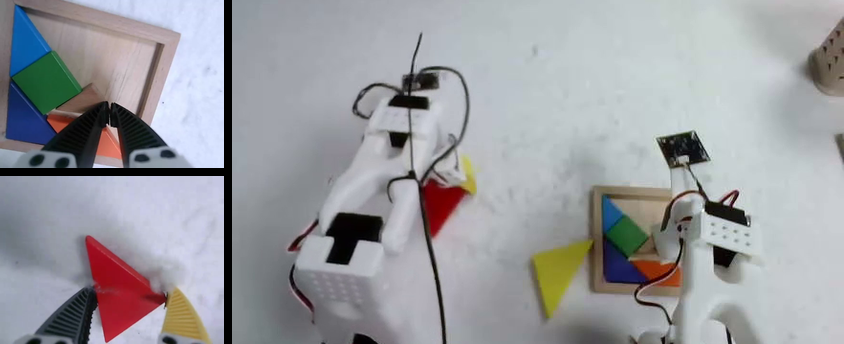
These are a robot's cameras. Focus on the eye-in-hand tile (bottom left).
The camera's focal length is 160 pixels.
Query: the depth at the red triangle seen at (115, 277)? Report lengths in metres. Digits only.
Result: 0.110
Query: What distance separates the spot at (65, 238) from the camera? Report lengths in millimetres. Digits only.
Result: 106
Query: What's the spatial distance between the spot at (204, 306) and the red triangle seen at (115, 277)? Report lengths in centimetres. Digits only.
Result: 8.1
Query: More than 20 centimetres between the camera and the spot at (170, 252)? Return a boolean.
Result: False
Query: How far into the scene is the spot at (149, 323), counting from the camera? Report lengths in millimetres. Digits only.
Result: 144
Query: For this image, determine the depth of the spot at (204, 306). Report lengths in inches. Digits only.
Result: 5.2
